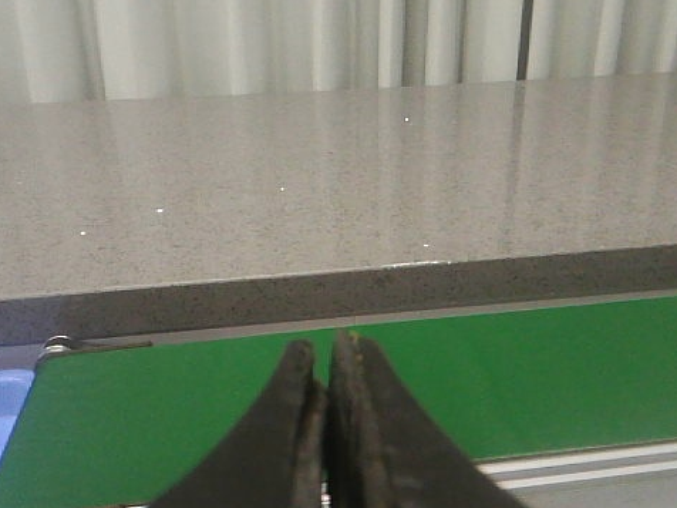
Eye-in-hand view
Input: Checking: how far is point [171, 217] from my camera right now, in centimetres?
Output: 65.8 centimetres
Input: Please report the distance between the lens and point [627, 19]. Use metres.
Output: 1.152 metres
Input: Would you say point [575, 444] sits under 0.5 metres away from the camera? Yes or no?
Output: yes
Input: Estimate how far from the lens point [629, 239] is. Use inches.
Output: 23.4 inches
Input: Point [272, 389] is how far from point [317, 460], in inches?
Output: 0.6 inches
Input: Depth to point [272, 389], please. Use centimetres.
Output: 10.2 centimetres
